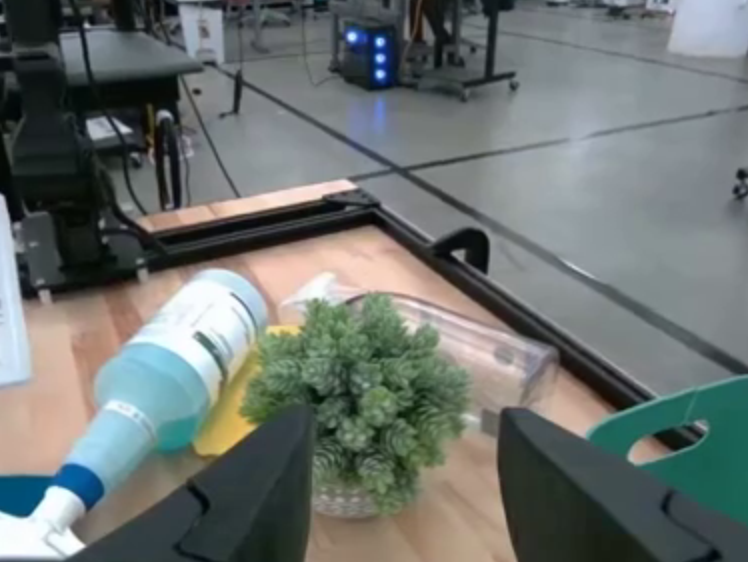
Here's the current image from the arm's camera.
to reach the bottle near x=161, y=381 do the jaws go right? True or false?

False.

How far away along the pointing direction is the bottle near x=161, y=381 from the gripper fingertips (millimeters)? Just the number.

334

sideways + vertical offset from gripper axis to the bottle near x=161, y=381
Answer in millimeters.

147 to the left, then 153 down

